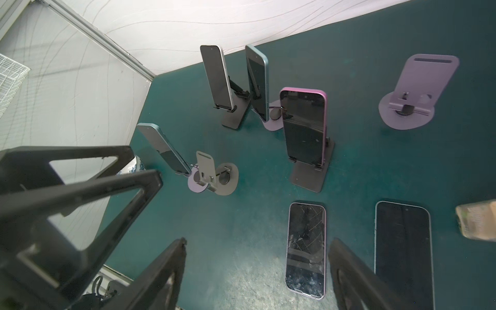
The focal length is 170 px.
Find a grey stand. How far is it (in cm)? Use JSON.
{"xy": [231, 122], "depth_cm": 51.8}
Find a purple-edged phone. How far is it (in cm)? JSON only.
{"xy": [303, 103], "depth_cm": 25.4}
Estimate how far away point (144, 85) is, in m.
0.833
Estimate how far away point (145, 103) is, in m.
0.796
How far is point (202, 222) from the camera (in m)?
0.455
